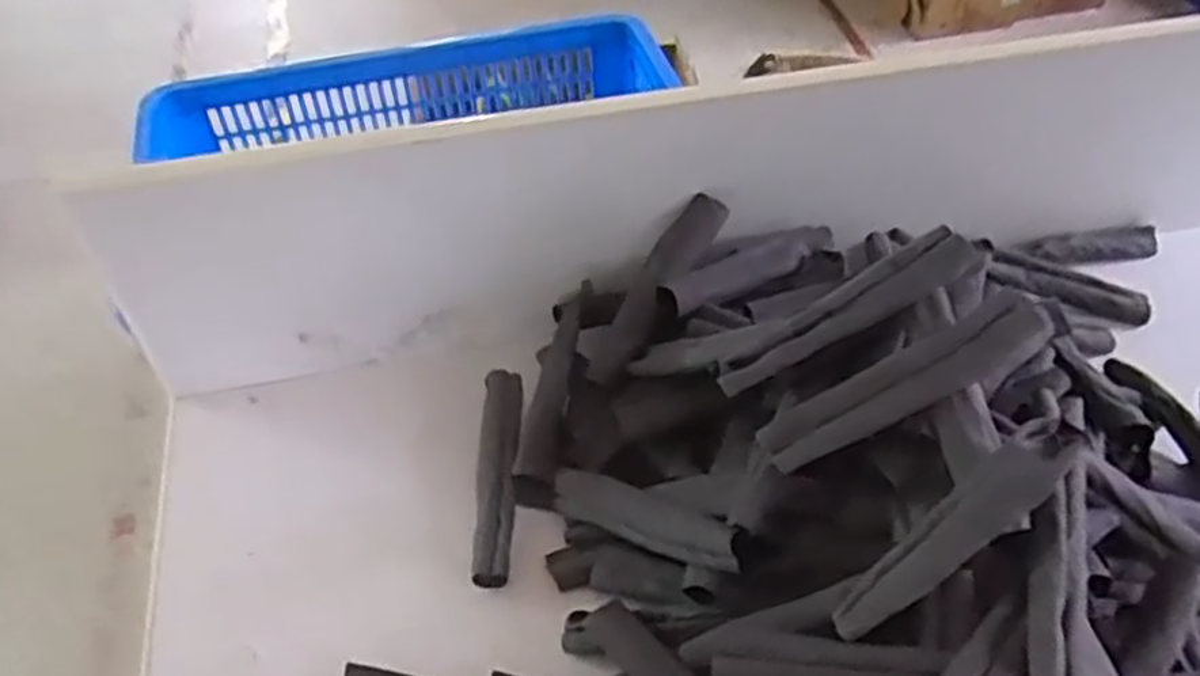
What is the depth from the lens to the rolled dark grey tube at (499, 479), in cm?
77.5
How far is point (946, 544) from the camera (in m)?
0.560
